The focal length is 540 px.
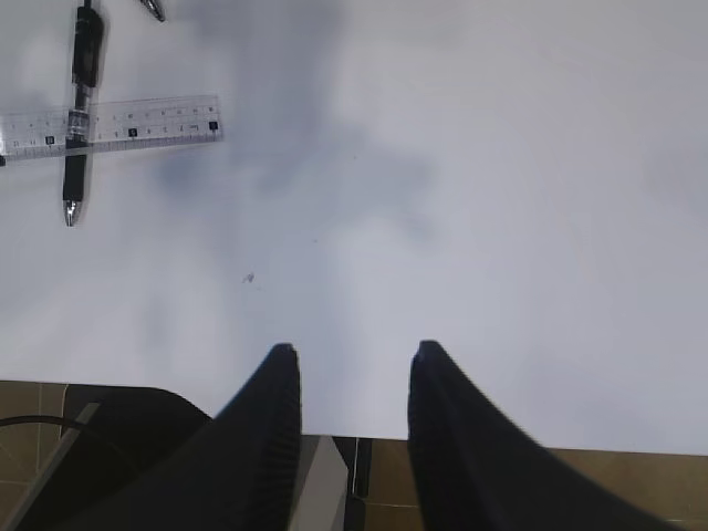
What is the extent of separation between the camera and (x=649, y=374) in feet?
1.11

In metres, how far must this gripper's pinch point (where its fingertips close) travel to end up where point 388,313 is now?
0.23

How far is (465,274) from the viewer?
1.121 feet

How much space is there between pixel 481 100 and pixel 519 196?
2.55 inches

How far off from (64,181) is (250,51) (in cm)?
14.3

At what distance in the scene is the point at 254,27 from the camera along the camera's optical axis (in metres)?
0.35

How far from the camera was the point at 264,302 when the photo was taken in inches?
13.66

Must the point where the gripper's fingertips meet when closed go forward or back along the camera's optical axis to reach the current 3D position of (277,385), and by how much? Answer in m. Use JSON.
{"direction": "back", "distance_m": 0.026}

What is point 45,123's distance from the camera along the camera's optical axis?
13.91 inches

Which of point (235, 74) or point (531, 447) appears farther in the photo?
point (235, 74)

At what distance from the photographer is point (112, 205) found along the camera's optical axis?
1.151ft

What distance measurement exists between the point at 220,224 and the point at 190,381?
102 mm

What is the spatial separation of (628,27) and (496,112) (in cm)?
9.6

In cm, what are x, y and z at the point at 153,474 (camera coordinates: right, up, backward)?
(-2.6, -3.0, -7.1)

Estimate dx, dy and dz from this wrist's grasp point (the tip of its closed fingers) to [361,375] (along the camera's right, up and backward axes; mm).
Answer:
(4, -58, -224)

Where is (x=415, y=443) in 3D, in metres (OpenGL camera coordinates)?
(0.012, -0.040, -0.110)

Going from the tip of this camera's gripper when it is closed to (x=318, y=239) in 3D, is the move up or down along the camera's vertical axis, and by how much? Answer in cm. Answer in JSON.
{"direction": "up", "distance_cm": 2.8}

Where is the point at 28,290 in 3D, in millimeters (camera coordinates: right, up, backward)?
(-211, -30, -353)

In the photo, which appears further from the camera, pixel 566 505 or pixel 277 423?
pixel 277 423

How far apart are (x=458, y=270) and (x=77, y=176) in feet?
0.81

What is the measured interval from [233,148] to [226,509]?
306mm

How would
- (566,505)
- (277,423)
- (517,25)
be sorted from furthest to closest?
(517,25), (277,423), (566,505)

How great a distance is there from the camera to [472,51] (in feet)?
1.12

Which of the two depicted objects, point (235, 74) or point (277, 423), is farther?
point (235, 74)

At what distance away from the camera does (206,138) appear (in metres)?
0.35

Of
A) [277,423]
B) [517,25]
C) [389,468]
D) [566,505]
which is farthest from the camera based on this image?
[389,468]

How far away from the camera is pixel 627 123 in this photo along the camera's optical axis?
1.110ft
